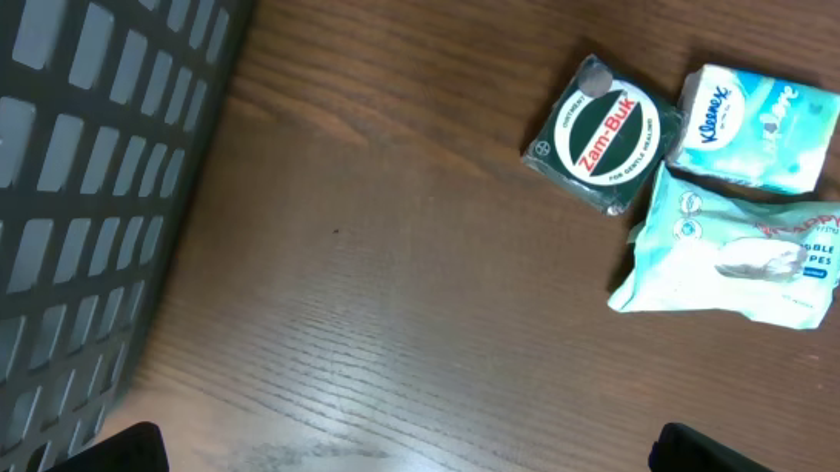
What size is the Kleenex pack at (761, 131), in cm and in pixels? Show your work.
True size ≈ 7.1 cm
Opposite edges: (688, 115), (826, 146)
Size in pixels = √((826 − 688)² + (146 − 115)²) = 141 px
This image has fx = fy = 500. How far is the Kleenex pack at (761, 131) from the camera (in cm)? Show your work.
Distance = focal length × true size / size in pixels = 500 × 7.1 / 141 = 25.2 cm
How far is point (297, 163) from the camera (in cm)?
30.2
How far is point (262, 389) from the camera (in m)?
0.315
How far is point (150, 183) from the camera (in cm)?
23.1
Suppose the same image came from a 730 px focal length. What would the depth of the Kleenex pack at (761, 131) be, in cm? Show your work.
Distance = focal length × true size / size in pixels = 730 × 7.1 / 141 = 36.8 cm
